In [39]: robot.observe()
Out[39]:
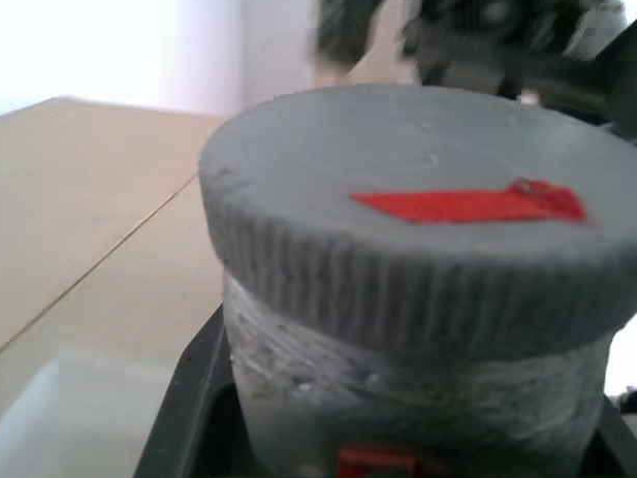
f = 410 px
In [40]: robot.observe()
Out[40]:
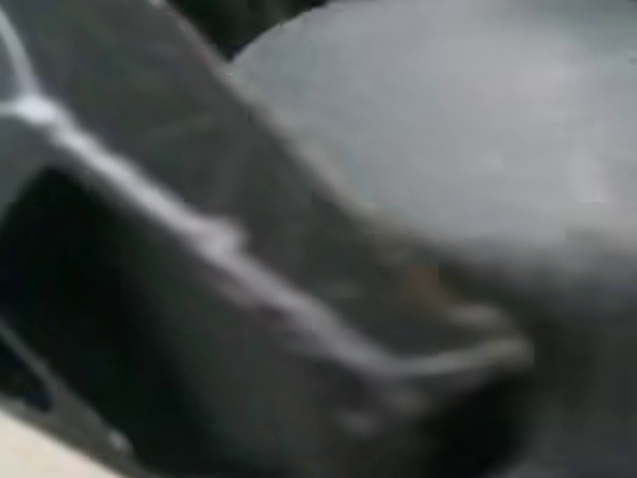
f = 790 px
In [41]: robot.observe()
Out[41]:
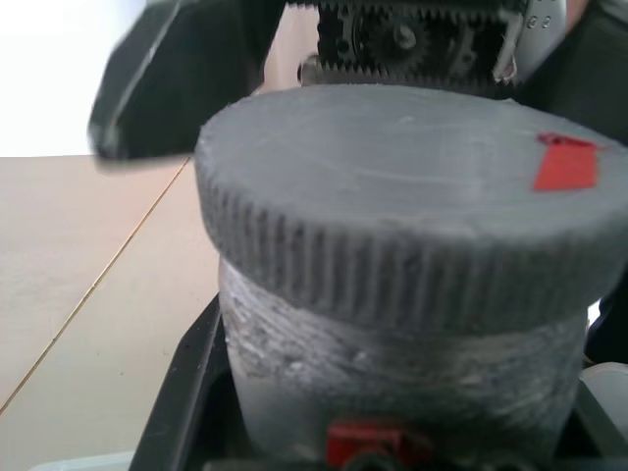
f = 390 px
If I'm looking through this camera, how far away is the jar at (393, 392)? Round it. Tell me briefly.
0.06 meters or so.
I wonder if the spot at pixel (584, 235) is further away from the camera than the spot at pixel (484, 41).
no
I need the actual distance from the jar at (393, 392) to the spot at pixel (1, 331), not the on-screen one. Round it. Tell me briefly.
approx 0.39 meters
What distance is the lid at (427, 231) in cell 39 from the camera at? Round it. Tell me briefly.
Maybe 0.05 meters.
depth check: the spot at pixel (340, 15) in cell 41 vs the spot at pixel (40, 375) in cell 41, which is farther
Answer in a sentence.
The spot at pixel (40, 375) in cell 41 is farther.
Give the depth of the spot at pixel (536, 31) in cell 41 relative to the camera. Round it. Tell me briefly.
Estimated at 0.09 meters.
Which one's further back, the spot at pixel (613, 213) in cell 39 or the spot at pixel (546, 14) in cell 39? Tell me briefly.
Probably the spot at pixel (546, 14) in cell 39.
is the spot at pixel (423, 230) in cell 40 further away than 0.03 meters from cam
yes
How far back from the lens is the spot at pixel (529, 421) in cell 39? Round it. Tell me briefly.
Estimated at 0.06 meters.
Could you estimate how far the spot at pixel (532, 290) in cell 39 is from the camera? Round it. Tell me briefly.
Looks like 0.05 meters.
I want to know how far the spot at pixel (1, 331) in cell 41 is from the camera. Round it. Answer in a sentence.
That's 0.32 meters.
